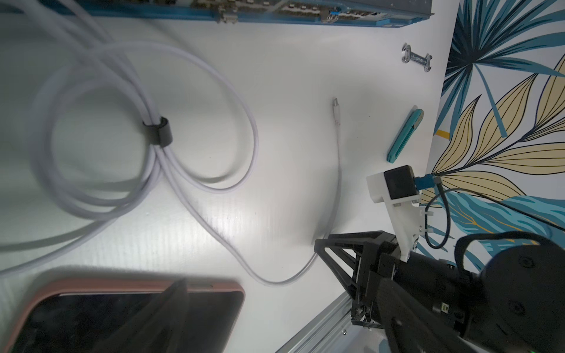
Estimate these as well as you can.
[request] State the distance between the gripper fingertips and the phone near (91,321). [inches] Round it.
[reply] 5 inches.
